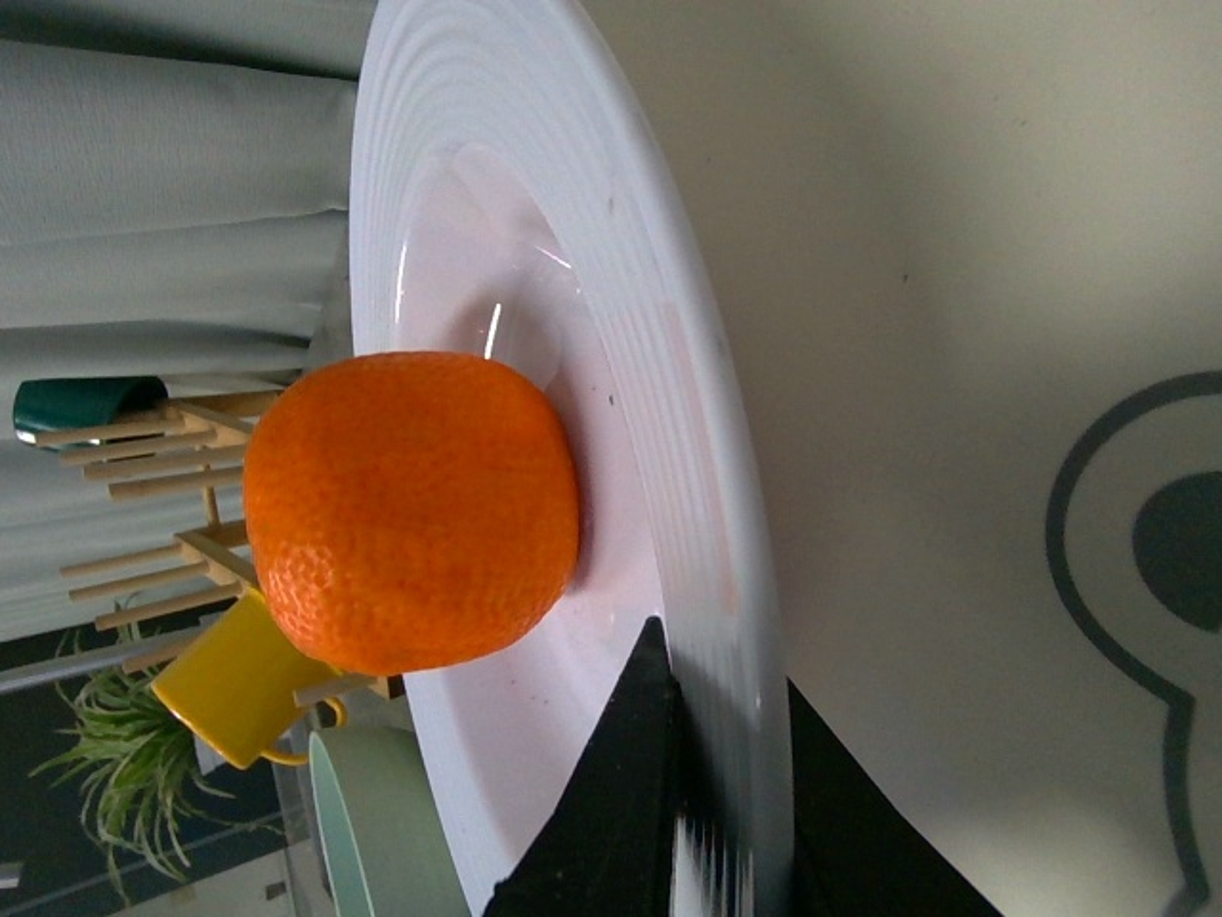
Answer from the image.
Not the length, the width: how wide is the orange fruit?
63 mm
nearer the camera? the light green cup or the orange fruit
the orange fruit
